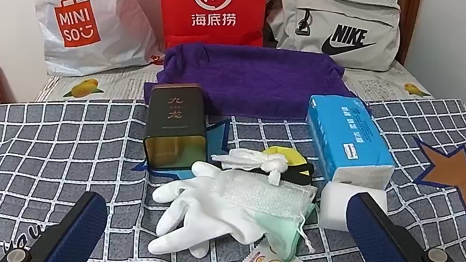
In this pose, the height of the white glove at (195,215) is 5.3 cm.
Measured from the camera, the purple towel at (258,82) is 56.1 cm away.
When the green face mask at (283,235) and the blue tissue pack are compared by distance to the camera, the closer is the green face mask.
